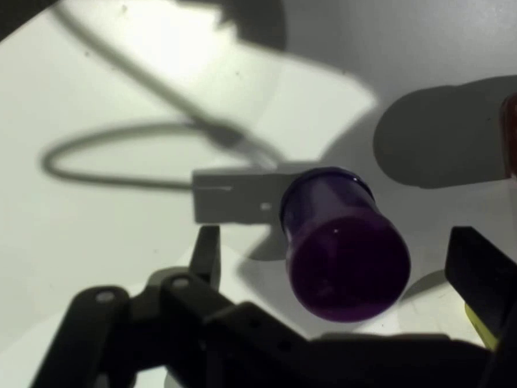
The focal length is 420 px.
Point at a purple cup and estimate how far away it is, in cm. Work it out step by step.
Location: (347, 251)
Edge pixels: (289, 278), (382, 216)
Apparent span = √((382 - 289)² + (278 - 216)²) = 112 px
Real span ≈ 3.7 cm
Distance from the camera = focal length × real span / apparent span = 420 × 3.7 / 112 = 13.9 cm
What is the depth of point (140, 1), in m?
0.174
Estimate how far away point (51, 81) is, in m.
0.186
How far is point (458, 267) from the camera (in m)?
0.152
